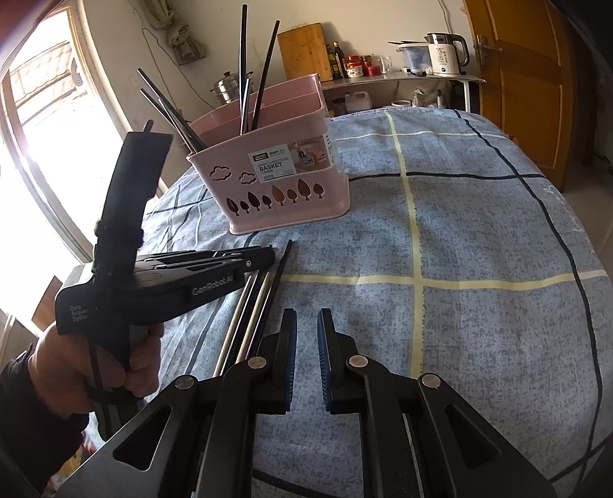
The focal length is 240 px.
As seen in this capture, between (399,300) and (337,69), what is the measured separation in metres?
1.562

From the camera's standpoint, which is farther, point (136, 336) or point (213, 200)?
point (213, 200)

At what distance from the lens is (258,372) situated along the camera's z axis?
0.072 metres

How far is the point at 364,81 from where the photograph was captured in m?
0.911

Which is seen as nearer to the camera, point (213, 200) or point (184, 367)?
point (184, 367)

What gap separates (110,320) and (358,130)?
454 mm

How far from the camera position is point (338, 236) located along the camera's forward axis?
215 mm

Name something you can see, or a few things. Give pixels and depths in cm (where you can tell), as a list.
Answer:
- kettle (446,54)
- cutting board (305,50)
- steel pot (230,86): 111.6 cm
- wooden door (525,77)
- cloth-covered table (460,230): 17.4 cm

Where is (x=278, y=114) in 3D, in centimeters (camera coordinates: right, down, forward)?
(-2.7, -14.4, 20.7)

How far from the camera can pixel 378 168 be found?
0.913 ft

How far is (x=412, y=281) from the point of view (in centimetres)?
16.0

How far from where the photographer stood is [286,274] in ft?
0.672

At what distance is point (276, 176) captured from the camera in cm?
21.7

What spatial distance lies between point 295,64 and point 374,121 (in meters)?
1.241

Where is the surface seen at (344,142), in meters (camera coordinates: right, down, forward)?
(0.068, -0.198, 0.369)

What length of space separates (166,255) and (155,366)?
9.2 centimetres

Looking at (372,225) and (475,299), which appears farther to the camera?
(372,225)

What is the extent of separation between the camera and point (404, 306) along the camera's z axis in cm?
14.9
